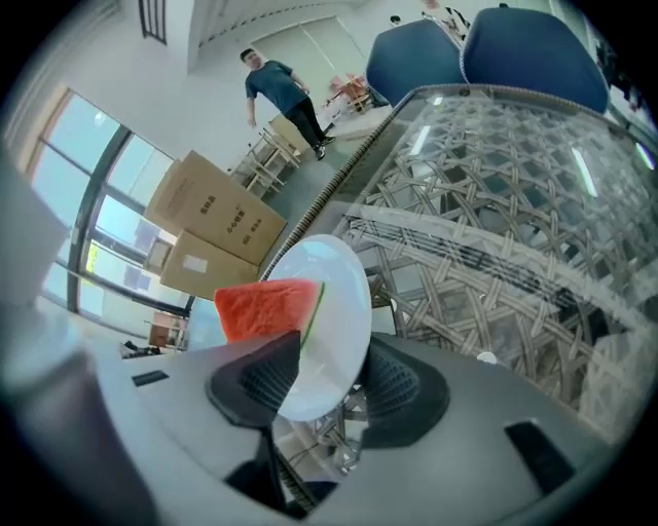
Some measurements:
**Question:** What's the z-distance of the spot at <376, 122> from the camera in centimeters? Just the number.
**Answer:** 187.2

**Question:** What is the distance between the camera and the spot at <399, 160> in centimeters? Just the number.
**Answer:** 17.4

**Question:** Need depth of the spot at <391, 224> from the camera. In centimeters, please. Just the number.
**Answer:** 14.5

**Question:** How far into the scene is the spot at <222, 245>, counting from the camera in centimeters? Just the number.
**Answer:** 122.2

